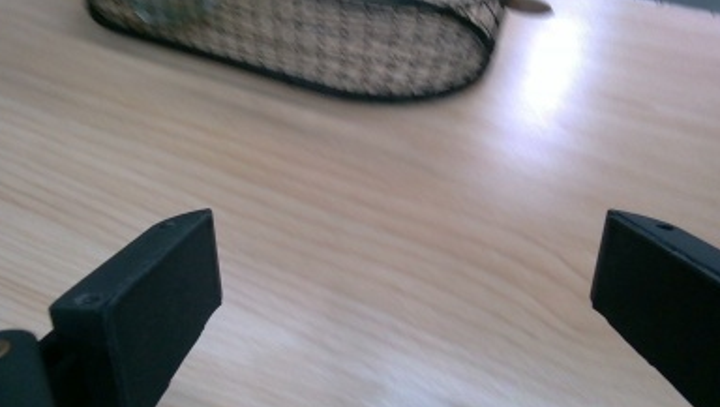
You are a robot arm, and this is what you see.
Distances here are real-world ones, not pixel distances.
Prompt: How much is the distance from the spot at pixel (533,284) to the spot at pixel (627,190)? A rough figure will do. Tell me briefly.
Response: Approximately 9 cm.

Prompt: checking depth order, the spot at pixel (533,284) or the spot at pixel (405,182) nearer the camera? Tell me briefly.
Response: It's the spot at pixel (533,284).

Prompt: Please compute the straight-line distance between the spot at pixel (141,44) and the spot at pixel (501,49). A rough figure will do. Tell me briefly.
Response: Roughly 25 cm.

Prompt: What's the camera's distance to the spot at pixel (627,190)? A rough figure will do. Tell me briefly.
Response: Around 20 cm.

